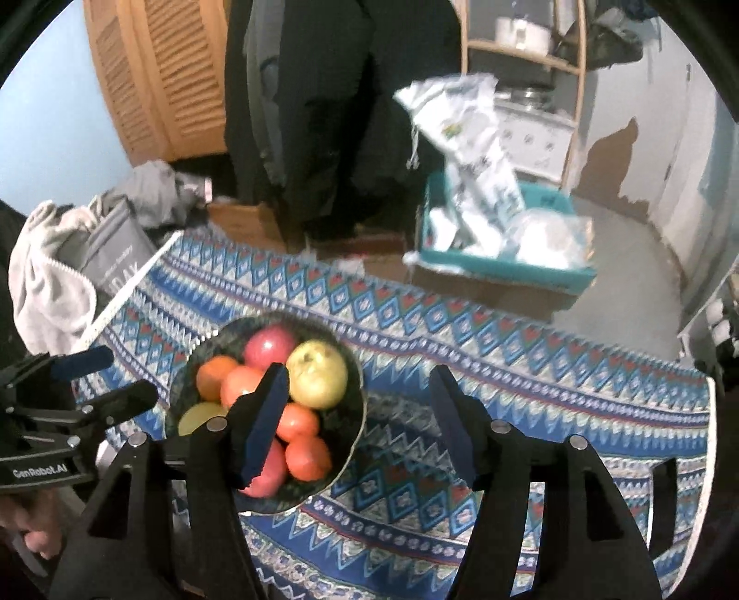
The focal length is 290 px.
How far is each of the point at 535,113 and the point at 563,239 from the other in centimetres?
30.2

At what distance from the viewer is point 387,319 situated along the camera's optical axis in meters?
0.366

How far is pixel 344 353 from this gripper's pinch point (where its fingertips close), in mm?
170

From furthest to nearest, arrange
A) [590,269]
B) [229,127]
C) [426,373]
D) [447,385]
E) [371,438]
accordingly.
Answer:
[229,127] → [590,269] → [426,373] → [371,438] → [447,385]

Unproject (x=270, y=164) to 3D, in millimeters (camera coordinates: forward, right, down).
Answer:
(571, -194, -303)

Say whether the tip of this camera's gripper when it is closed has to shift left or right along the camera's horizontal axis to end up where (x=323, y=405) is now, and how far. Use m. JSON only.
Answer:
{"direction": "left", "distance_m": 0.034}

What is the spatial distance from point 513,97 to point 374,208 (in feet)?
1.636

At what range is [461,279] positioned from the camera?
488 mm

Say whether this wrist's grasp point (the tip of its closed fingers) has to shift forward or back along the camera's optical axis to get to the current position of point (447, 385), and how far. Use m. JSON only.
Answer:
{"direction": "back", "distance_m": 0.030}

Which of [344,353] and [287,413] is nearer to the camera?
[287,413]

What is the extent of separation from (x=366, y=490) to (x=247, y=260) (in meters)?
0.386

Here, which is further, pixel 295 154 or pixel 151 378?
pixel 295 154

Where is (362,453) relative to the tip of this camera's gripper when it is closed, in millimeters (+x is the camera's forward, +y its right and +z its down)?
(119, 4, 114)

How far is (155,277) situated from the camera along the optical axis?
45.5cm

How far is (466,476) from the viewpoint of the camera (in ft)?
0.213

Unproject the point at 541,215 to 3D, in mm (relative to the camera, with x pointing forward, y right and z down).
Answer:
(421, 331, -150)

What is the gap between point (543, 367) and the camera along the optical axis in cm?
29.2

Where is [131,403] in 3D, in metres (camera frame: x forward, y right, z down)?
(0.111, -0.123, 0.057)

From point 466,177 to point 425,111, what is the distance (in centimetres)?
13.5

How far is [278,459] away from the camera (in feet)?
0.751

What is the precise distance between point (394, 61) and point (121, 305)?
69.4 cm

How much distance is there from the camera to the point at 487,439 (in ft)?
0.231

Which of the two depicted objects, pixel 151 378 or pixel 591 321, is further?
pixel 591 321

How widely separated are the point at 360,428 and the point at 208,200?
3.239ft

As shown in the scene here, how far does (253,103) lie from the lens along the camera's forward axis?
0.458 metres

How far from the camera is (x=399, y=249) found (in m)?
0.758

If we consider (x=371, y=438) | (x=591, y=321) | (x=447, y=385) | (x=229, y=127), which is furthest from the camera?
(x=591, y=321)
